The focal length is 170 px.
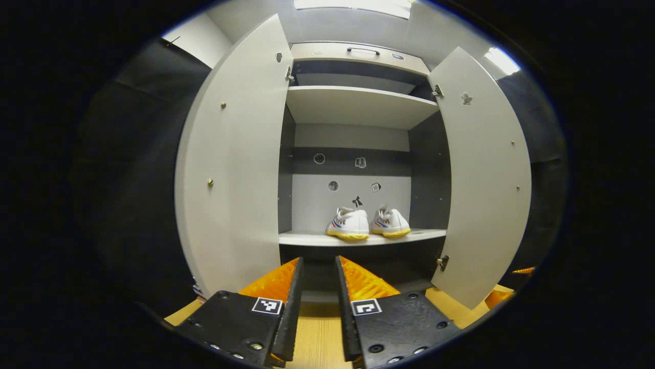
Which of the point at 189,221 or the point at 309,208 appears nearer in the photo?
the point at 189,221

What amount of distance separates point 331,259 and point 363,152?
1.713 feet

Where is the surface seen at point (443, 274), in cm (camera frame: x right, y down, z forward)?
(33.9, 29.1, 31.2)

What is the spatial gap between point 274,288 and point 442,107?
0.559 m

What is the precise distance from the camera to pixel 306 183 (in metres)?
0.620

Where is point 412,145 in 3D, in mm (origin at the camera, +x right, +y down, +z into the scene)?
(348, -185, 581)

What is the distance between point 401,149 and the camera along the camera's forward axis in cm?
61.9

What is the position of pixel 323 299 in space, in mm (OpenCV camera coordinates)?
(-9, 383, 378)

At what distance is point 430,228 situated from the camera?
1.488 ft

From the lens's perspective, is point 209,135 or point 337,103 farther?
point 337,103

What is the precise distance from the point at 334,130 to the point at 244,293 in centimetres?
63.6

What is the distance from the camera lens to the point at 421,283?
40.2 centimetres

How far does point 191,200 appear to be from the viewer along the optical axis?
11.2cm

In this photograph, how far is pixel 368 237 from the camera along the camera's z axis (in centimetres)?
32.7

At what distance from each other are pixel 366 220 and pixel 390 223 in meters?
0.062

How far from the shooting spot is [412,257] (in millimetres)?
539

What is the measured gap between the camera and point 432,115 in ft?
1.355

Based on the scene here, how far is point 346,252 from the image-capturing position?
2.108ft

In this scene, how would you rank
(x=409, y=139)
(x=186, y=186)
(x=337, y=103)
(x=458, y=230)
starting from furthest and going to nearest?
1. (x=409, y=139)
2. (x=337, y=103)
3. (x=458, y=230)
4. (x=186, y=186)

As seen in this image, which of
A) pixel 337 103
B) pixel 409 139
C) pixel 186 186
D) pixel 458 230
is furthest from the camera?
pixel 409 139

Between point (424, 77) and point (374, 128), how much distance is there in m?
0.326

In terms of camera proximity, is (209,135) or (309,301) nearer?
(209,135)

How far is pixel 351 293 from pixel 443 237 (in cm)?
46.1
